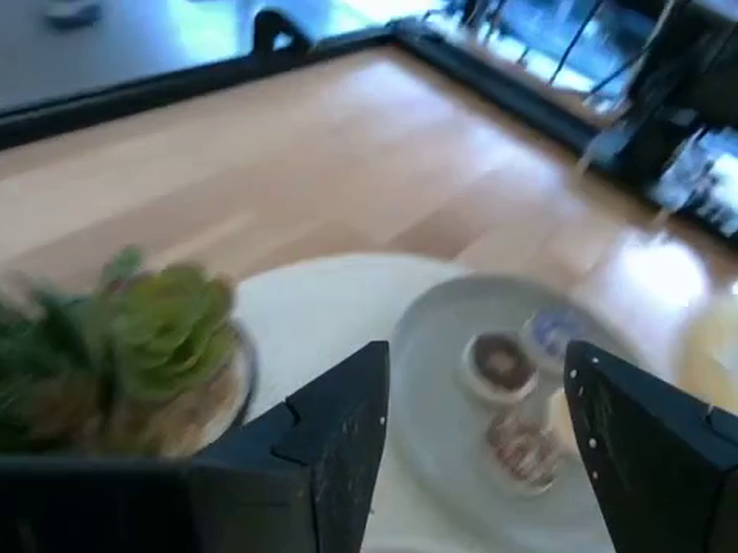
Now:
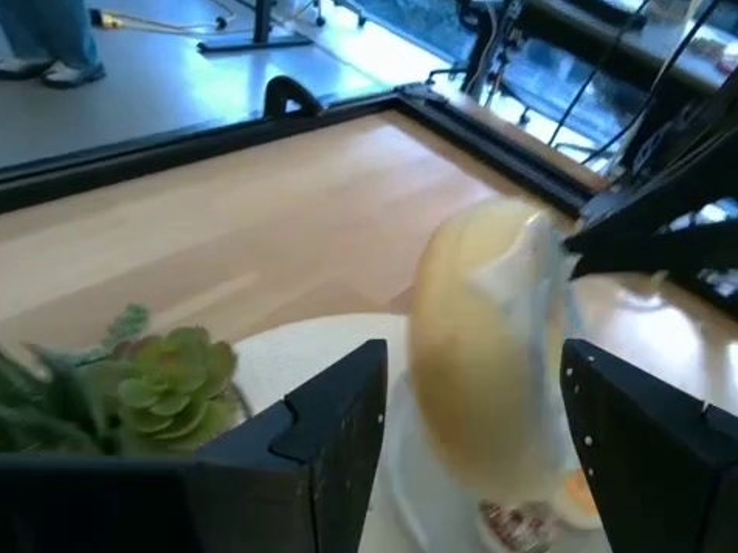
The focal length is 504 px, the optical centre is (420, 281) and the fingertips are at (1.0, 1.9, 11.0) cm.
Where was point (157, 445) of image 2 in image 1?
[156, 379]
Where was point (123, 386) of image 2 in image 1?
[118, 323]
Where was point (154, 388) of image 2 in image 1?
[150, 324]
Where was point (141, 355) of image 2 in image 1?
[136, 292]
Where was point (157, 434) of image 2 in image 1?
[156, 369]
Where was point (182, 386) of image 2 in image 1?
[179, 322]
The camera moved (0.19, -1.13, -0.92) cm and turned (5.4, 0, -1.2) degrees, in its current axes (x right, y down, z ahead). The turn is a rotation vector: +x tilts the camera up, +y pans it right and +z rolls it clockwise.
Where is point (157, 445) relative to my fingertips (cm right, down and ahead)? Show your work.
In image 1: (156, 379)
Lens distortion: small
Without the rotation = (156, 379) rotated by (-5.4, 0, 1.2) degrees = (147, 424)
Shift in y = 424 − 445 = -21 px
Pixels from centre = 424 − 281 = 143 px
Depth = (focal length × move down − pixels from centre × move ahead) / shift = (504 × (-1.13) − 143 × (-0.92)) / (-21) = (-569.52 − (-131.56)) / (-21) = -437.96 / (-21) = 20.9 cm
Right of the camera = (x − centre x) × depth / focal length = (157 − 420) × 20.9 / 504 = -10.9 cm
Down from the camera = (y − centre y) × depth / focal length = (445 − 281) × 20.9 / 504 = 6.8 cm
From the fingertips = (right, down, depth) − fingertips = (-10.9, 6.8, 20.9) − (1.0, 1.9, 11.0) = (-11.9, 4.9, 9.9) cm
Between the fingers? no
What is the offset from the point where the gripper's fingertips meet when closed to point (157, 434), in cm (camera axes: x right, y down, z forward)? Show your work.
In image 1: (156, 369)
Lens distortion: small
Without the rotation = (156, 369) rotated by (-5.4, 0, 1.2) degrees = (148, 413)
Shift in y = 413 − 434 = -21 px
Pixels from centre = 413 − 281 = 132 px
Depth = (focal length × move down − pixels from centre × move ahead) / shift = (504 × (-1.13) − 132 × (-0.92)) / (-21) = (-569.52 − (-121.44)) / (-21) = -448.08 / (-21) = 21.3 cm
Right of the camera ≈ -11.2 cm
Down from the camera ≈ 6.6 cm
From the fingertips = (right, down, depth) − fingertips = (-11.2, 6.6, 21.3) − (1.0, 1.9, 11.0) = (-12.2, 4.7, 10.3) cm
Between the fingers? no
